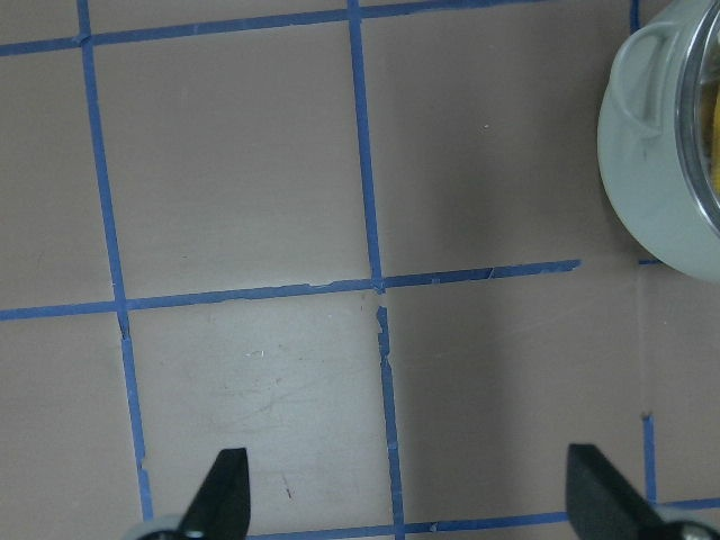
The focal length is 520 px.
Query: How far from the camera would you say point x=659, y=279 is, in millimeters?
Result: 473 mm
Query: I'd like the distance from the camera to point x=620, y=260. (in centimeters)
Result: 47.2 cm
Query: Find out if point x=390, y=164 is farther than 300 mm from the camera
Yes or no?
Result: yes
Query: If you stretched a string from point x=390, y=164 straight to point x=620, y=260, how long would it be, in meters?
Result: 0.225 m
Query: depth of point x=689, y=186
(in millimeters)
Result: 335 mm
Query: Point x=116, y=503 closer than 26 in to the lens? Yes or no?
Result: yes
